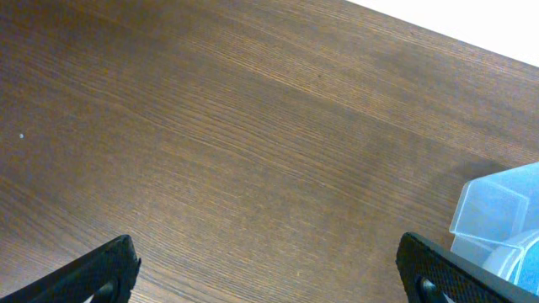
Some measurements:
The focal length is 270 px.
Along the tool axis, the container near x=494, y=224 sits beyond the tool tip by 17 cm.
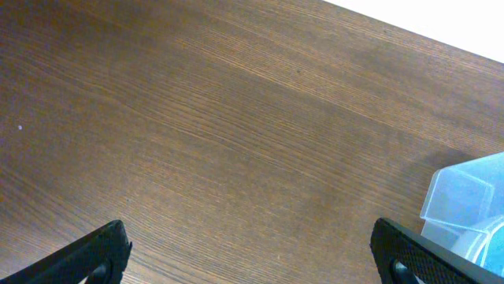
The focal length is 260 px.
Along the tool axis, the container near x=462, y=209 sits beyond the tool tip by 17 cm.
